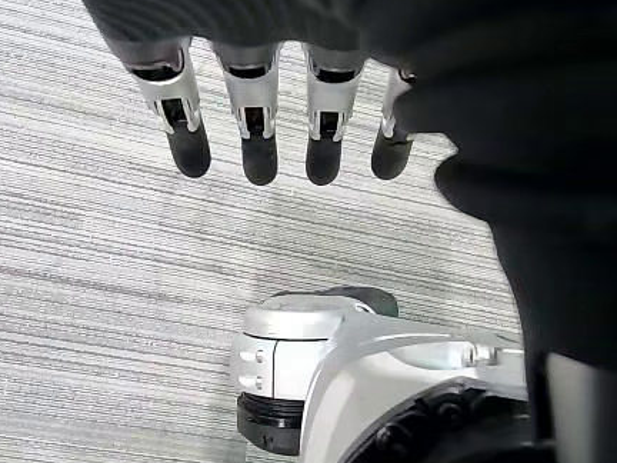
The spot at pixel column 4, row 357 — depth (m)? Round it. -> 0.55 meters
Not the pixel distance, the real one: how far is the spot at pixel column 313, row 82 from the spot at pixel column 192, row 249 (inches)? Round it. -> 19 inches
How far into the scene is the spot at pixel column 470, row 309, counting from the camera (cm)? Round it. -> 65 centimeters
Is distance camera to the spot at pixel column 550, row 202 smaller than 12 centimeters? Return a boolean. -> true
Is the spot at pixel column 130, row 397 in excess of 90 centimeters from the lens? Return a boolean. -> false
